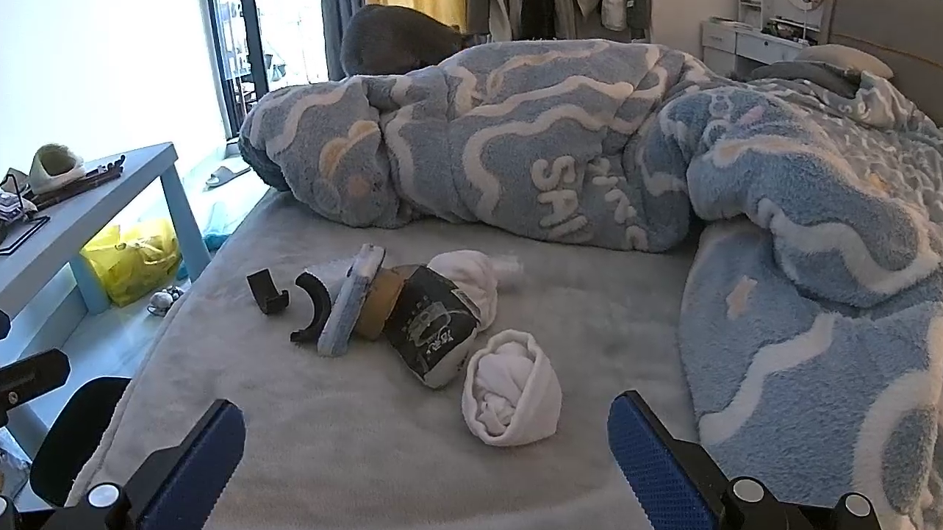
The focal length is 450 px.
[request] Find the true width of the white cloth at column 509, row 387.
[reply] about 5.6 cm
